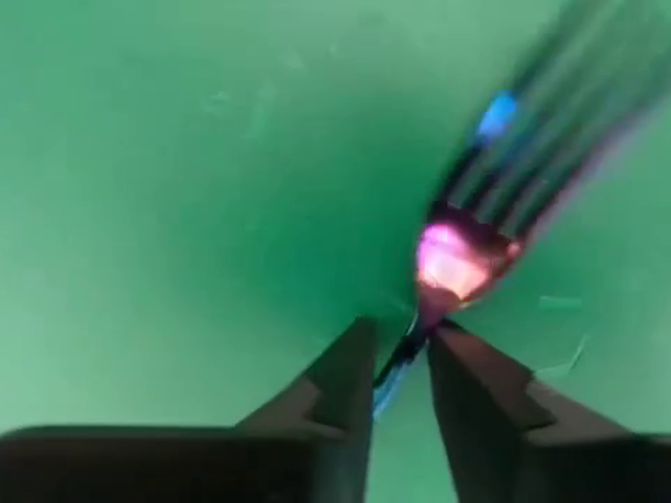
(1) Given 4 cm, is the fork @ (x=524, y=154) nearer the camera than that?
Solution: No
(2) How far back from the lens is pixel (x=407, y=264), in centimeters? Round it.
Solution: ~10 cm
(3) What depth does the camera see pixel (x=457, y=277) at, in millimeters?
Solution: ~94 mm
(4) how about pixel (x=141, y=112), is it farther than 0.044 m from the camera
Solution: Yes
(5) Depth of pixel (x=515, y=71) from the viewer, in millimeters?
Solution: ~84 mm
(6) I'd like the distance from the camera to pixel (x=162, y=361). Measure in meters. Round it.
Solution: ~0.11 m
